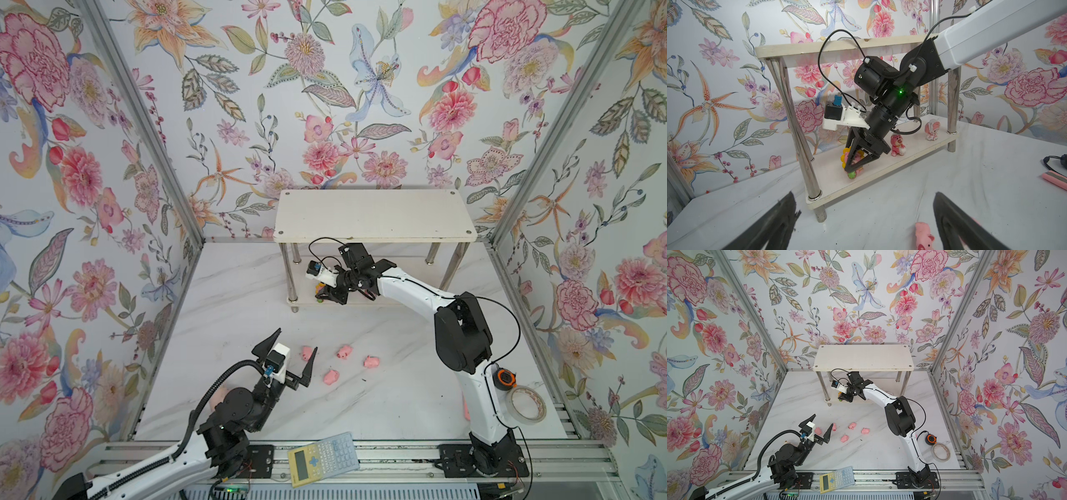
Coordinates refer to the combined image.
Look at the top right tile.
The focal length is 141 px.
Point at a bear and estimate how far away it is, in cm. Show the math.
Location: (898, 144)
Edge pixels: (897, 134), (898, 154)
Span in pixels = √((898 - 897)² + (154 - 134)²) = 20 px
True span ≈ 5.4 cm
Depth = focal length · true span / span in pixels = 141 · 5.4 / 20 = 38.1 cm
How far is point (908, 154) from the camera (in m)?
0.400
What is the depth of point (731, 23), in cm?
46.4
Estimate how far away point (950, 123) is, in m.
0.473
